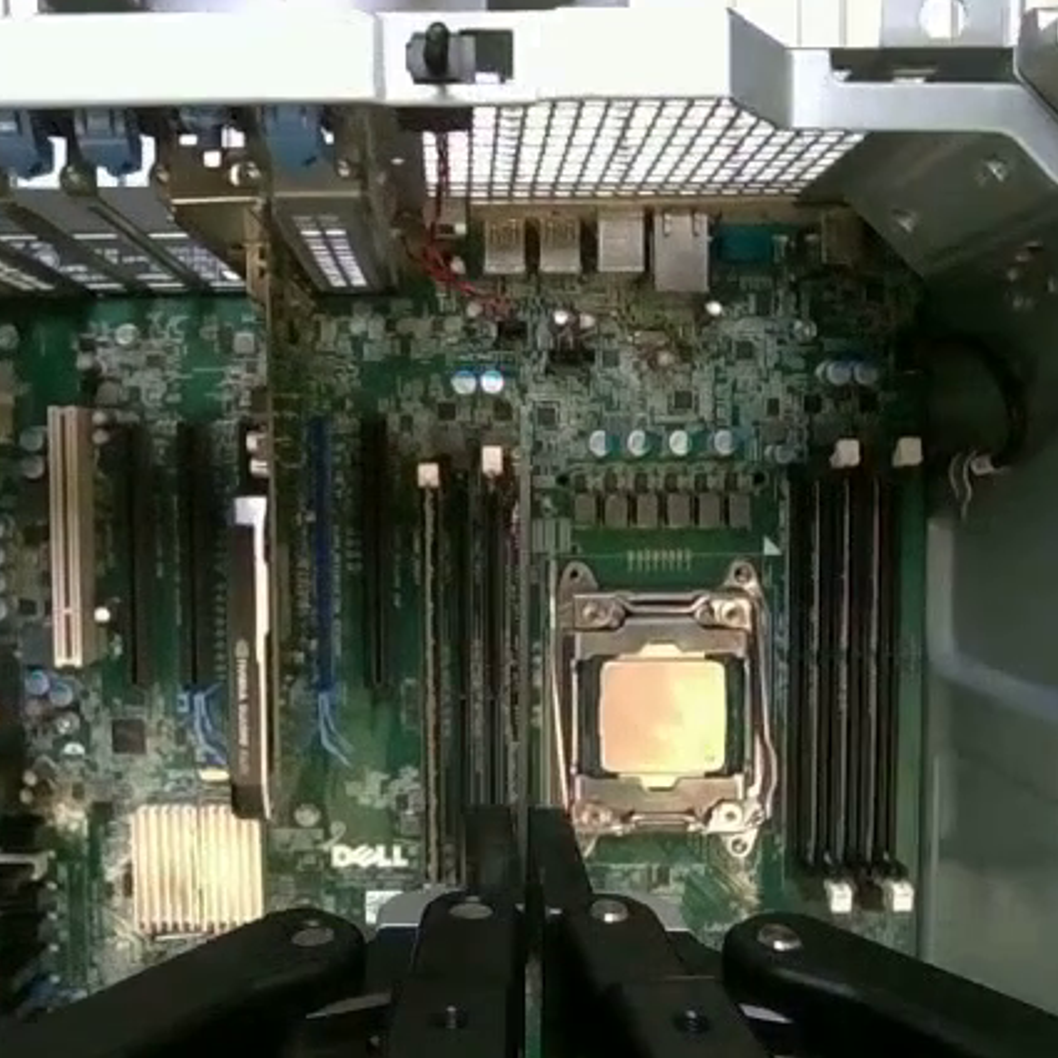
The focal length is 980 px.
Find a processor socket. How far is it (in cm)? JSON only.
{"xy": [663, 673], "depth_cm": 32.8}
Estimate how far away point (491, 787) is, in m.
0.333
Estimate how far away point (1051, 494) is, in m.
0.269
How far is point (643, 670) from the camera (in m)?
0.328
